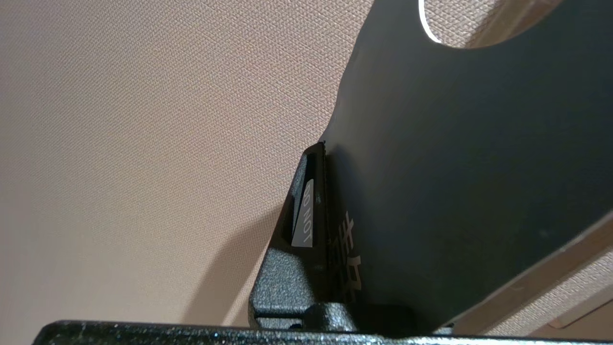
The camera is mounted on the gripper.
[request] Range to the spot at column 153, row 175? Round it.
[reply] 20 centimetres
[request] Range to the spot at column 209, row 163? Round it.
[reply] 18 centimetres
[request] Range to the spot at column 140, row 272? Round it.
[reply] 24 centimetres
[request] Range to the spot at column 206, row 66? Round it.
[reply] 16 centimetres
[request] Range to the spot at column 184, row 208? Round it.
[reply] 20 centimetres
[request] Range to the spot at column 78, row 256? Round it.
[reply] 27 centimetres
